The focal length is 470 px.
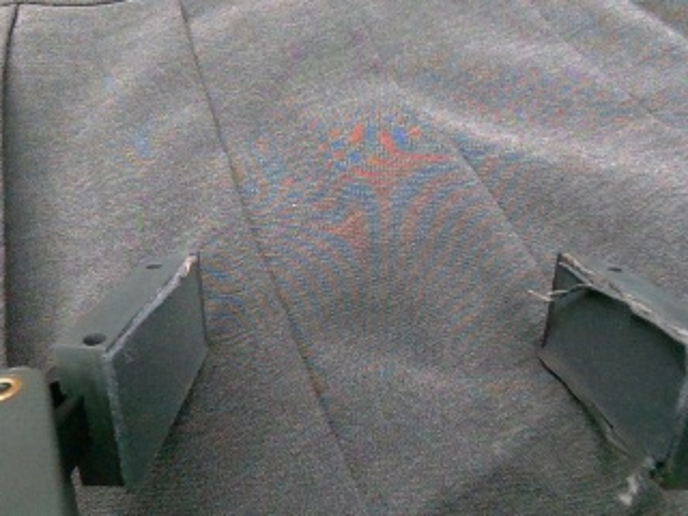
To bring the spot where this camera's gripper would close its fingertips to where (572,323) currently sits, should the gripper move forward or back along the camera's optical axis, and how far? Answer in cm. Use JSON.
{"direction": "back", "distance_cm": 3.0}

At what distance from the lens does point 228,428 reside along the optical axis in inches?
3.82

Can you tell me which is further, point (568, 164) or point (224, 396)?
point (568, 164)

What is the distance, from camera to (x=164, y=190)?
0.127m

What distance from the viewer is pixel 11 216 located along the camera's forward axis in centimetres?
12.2

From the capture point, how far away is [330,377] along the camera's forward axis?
103 millimetres

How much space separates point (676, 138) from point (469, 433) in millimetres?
108

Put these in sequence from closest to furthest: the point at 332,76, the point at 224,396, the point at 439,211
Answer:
the point at 224,396, the point at 439,211, the point at 332,76

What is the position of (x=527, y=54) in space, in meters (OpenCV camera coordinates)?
(0.061, -0.067, 0.155)

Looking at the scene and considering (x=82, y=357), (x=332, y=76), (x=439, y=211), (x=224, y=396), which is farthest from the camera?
(x=332, y=76)

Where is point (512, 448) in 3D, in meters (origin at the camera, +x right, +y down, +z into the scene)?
(0.035, 0.039, 0.096)

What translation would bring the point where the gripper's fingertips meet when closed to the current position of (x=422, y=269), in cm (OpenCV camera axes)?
(1.1, -0.5, 0.2)

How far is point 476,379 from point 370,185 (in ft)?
0.188

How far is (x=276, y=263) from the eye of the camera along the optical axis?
0.381 feet

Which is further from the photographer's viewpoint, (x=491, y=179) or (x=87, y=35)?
(x=87, y=35)

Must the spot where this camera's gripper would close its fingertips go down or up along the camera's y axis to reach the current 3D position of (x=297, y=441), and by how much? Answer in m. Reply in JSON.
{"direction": "down", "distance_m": 0.030}

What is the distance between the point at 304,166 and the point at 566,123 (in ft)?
0.260

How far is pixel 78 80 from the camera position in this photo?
148 millimetres

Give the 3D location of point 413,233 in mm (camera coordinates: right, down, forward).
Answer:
(18, -6, 121)

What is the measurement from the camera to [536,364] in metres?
0.102

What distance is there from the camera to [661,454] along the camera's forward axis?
0.067 metres

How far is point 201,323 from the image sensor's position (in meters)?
0.091

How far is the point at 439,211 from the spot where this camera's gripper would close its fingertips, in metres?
0.028

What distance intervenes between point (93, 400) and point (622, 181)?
0.135 m

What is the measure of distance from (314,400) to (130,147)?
0.091 metres

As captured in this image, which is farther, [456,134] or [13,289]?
[456,134]

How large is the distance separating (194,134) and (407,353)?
0.088m
